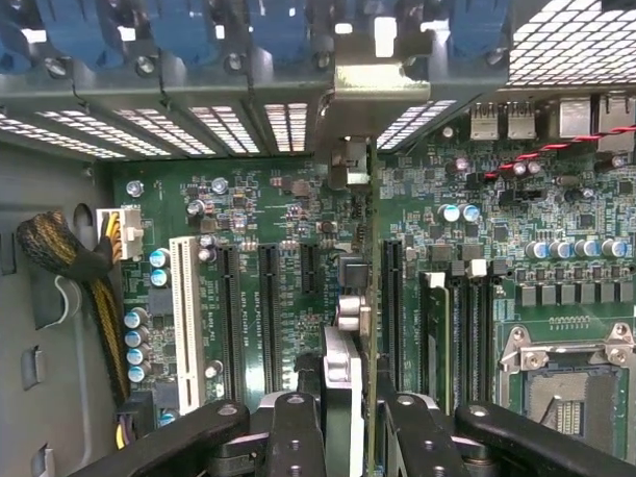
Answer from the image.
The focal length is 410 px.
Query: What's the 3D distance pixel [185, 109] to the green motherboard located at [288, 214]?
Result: About 10.0 cm.
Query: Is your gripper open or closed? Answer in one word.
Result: Closed
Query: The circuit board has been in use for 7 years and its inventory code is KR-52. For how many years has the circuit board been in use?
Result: The circuit board has been in use for 7 years.
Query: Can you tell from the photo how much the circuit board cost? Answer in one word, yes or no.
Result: No
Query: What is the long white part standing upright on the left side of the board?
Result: It is a white expansion slot.
